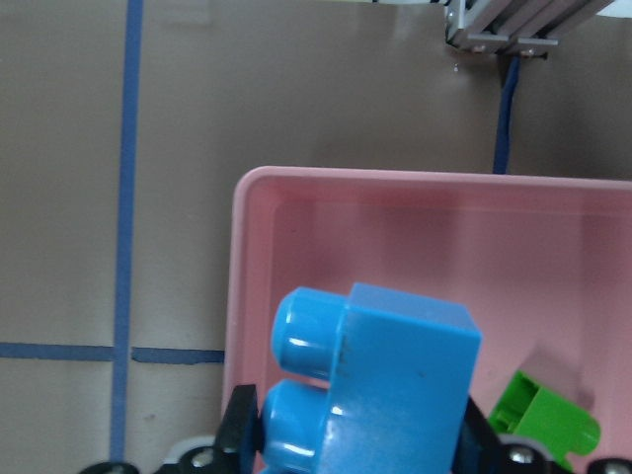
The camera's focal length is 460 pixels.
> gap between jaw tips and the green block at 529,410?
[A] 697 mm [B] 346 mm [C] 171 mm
[C]
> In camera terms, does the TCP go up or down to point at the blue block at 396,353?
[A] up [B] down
[A]
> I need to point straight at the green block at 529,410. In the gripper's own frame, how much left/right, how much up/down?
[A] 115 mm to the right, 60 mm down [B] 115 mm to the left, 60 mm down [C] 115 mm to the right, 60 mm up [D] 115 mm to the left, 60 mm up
[A]
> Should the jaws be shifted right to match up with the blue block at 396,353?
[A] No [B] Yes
[B]
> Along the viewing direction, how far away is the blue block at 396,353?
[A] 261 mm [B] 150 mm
[B]
